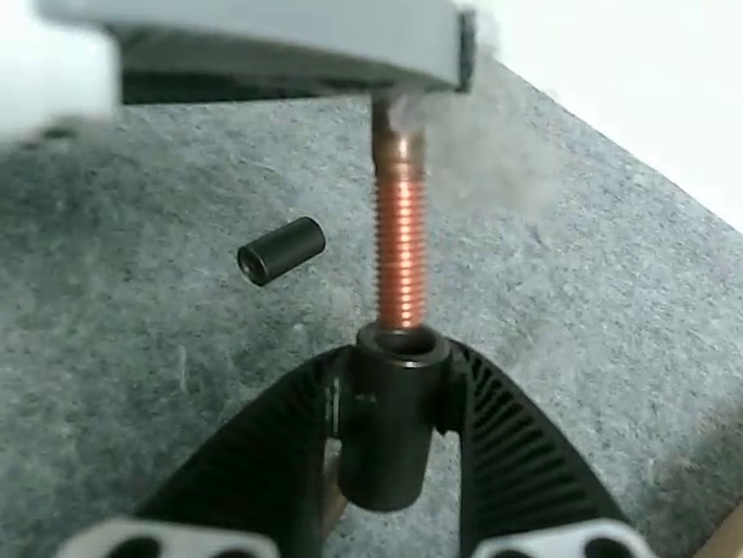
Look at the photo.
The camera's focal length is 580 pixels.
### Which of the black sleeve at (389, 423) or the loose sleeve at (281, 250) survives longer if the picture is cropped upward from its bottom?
the loose sleeve

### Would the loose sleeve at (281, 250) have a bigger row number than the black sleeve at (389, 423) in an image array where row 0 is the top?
no

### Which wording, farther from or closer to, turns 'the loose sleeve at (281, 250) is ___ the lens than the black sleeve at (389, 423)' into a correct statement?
farther from

